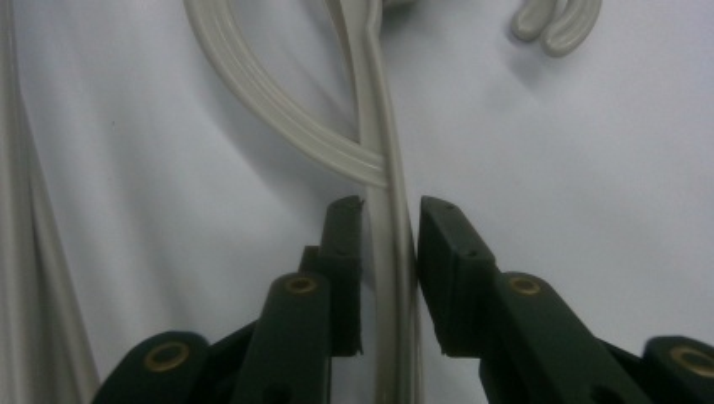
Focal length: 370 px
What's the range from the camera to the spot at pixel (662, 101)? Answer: 13.9cm.
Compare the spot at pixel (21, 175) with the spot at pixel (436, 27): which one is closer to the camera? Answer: The spot at pixel (21, 175).
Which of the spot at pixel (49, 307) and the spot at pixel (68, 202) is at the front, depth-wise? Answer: The spot at pixel (49, 307).
